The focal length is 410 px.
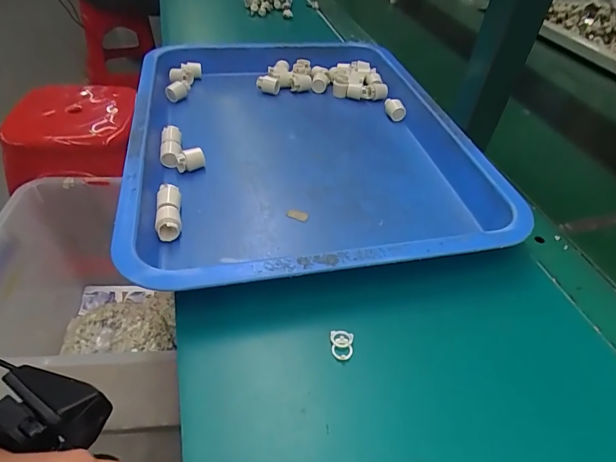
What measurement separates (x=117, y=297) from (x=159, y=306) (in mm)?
176

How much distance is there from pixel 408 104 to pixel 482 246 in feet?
0.83

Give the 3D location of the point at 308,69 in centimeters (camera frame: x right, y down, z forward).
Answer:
(0.1, -22.8, 57.6)

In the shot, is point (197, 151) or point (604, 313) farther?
point (197, 151)

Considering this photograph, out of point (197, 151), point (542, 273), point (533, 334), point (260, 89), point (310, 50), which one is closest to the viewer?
point (533, 334)

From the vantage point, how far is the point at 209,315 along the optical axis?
313mm

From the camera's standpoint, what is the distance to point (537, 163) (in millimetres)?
650

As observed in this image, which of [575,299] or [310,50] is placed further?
[310,50]

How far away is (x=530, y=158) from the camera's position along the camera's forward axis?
643 millimetres

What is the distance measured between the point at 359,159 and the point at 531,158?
0.34 m

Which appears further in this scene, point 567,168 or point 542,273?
point 567,168

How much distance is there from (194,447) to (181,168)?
0.26 metres

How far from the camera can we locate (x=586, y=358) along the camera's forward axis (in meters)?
0.30

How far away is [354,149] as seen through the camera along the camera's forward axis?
0.48 m

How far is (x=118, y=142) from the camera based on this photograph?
998 mm

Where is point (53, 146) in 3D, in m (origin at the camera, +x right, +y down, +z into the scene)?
(-0.636, -0.212, 1.024)

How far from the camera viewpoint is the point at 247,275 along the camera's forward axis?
0.933ft

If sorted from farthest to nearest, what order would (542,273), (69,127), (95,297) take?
(95,297) > (69,127) > (542,273)

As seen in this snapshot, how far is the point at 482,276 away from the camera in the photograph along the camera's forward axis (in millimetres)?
349

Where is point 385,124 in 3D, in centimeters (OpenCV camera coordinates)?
(10.2, -13.9, 53.5)

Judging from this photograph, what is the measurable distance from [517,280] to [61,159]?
41.16 inches

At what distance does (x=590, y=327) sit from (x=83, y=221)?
3.829ft

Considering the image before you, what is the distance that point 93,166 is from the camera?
3.281 ft
